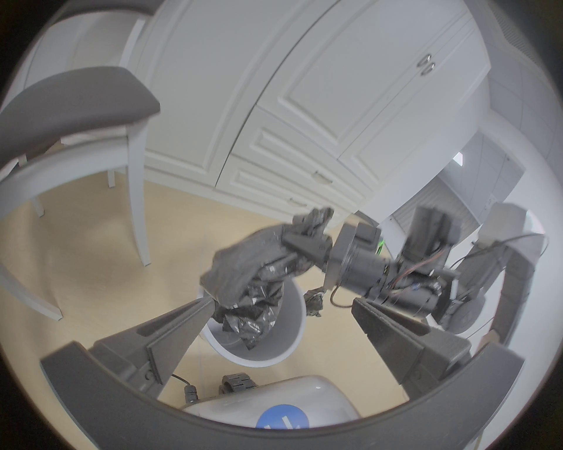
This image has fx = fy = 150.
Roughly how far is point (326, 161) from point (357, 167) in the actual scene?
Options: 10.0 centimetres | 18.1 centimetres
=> 18.1 centimetres
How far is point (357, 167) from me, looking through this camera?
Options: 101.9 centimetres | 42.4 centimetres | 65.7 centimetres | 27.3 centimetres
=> 65.7 centimetres
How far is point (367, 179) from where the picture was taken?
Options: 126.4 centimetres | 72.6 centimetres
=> 72.6 centimetres
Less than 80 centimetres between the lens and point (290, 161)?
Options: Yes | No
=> Yes
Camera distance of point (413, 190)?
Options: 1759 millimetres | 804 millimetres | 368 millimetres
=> 1759 millimetres
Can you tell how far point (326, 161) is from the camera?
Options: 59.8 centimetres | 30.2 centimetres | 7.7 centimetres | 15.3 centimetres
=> 59.8 centimetres
